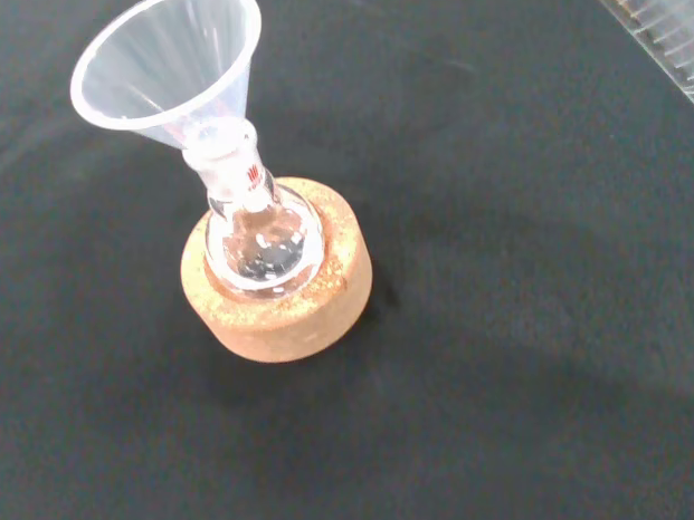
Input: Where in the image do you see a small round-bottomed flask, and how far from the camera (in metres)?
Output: (259, 244), 0.27m
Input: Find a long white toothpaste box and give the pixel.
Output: I don't see a long white toothpaste box.
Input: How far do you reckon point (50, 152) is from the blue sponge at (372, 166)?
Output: The camera can't see the blue sponge from here.
